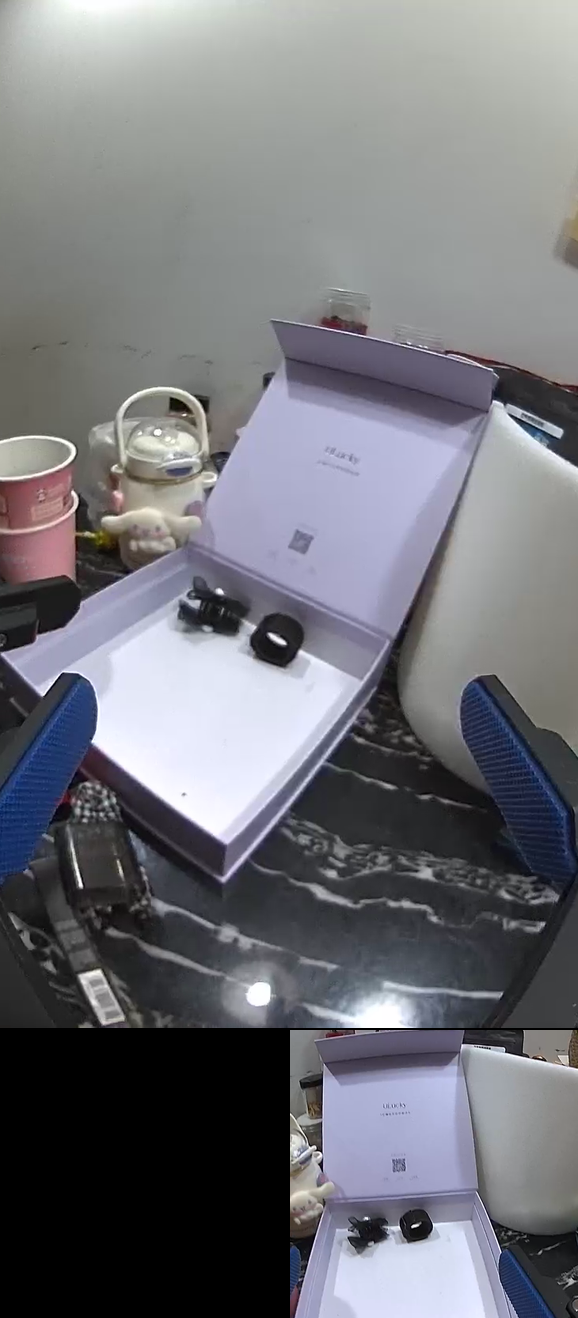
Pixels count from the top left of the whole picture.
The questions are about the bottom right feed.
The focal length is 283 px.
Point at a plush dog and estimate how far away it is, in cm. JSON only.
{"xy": [302, 1210], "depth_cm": 36.3}
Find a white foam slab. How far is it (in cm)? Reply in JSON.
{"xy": [550, 1143], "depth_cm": 32.0}
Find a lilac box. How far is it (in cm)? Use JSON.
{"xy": [490, 1240], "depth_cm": 33.3}
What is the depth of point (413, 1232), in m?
0.388
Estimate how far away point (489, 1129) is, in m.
0.386
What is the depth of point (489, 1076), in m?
0.361
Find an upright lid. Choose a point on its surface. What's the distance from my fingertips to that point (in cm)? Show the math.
Where the fingertips would meet: at (396, 1242), depth ≈ 13.1 cm
Upright lid: at (399, 1115), depth ≈ 41.3 cm
Ahead = object depth − fingertip depth = 41.3 − 13.1 = 28.2 cm
Right of the fingertips ≈ 0.3 cm
Down from the fingertips ≈ -11.3 cm
Straight-line distance = √(ahead² + right² + down²) = √(28.2² + 0.3² + (-11.3)²) = 30.4 cm
